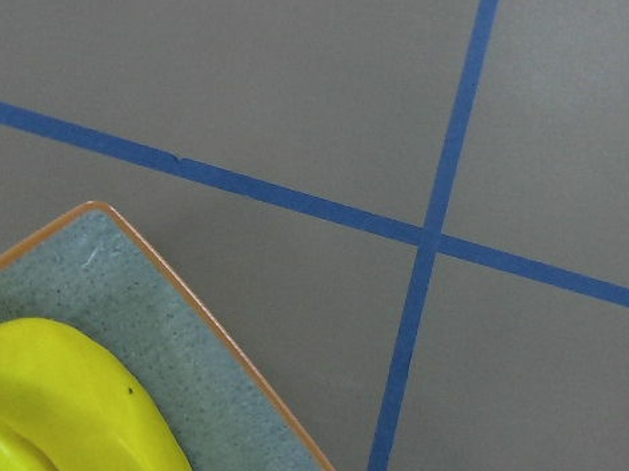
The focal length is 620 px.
What is the direct line distance between point <217, 459> and point <368, 56>? (in centimeters) Digits only. 21
Could you estimate how far point <429, 250> is from the camera? (in centimeters) Digits only. 32
Which is more close to camera, point <415, 437> or point <217, 459>? point <217, 459>
